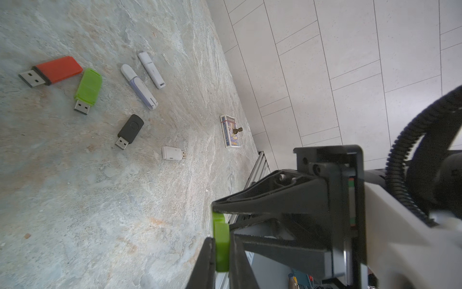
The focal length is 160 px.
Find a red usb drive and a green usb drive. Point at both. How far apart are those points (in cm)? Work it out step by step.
Red usb drive: pixel (55, 70), depth ~ 16.1 cm
Green usb drive: pixel (89, 88), depth ~ 18.3 cm
Gap across the image ~ 1.8 cm
Depth gap = 18.3 - 16.1 = 2.2 cm
Total distance = sqrt(gap across the image**2 + depth gap**2) = sqrt(1.8**2 + 2.2**2) = 2.8 cm
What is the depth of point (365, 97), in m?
0.53
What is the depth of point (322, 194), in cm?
11.0
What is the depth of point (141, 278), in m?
0.20
